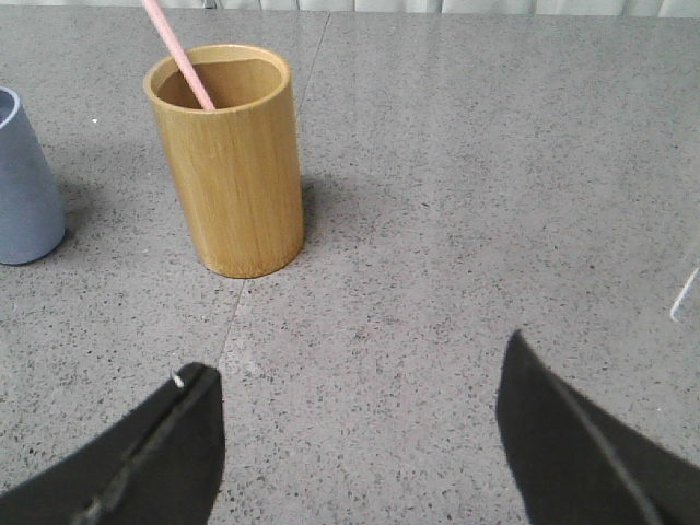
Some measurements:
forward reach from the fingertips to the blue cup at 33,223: 0.251 m
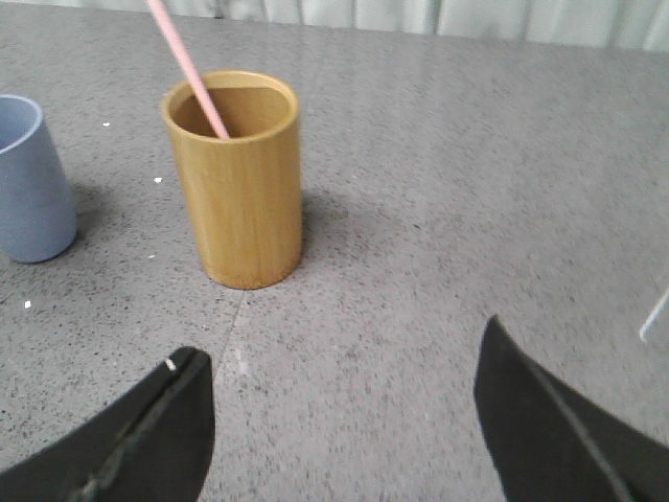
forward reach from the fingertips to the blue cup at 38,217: 0.243 m
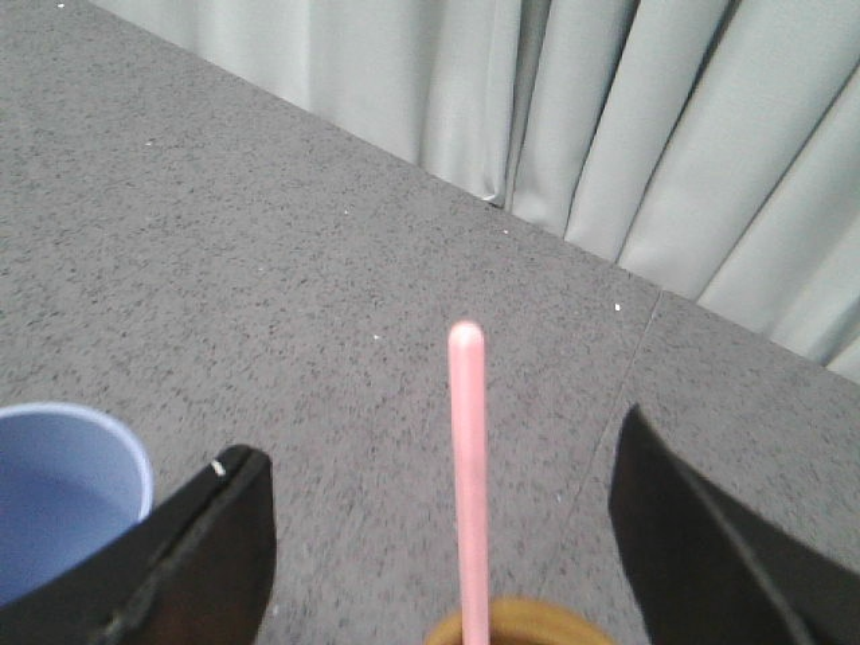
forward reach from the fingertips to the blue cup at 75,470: 0.111 m
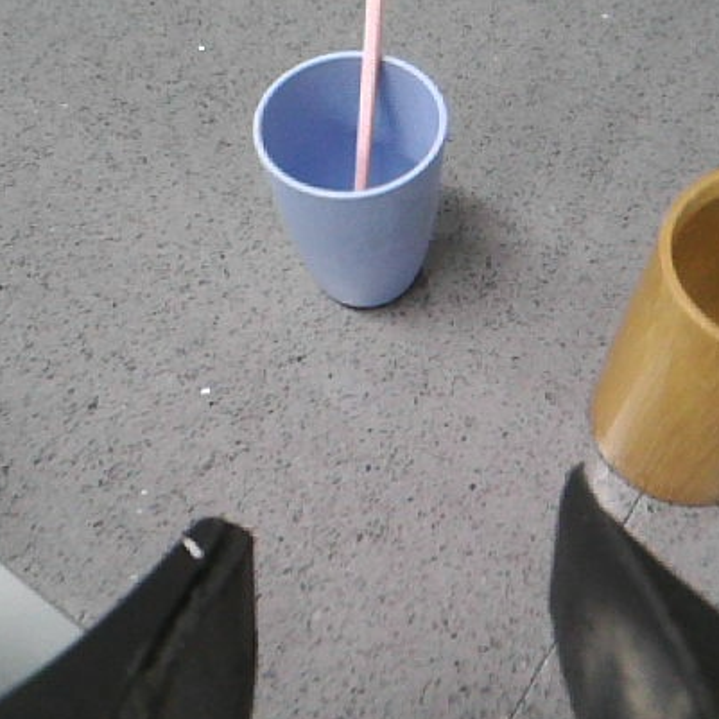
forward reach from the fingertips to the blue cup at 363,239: 0.259 m
